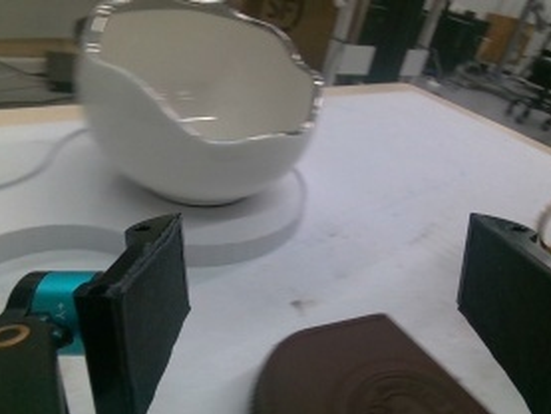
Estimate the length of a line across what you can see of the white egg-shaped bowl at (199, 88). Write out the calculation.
Physical span ≈ 12.9 cm
Edges: (82, 102), (319, 102)
Apparent span = 319 - 82 = 237 px
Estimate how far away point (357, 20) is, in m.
2.320
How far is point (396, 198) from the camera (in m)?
0.358
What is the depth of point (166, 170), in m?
0.221
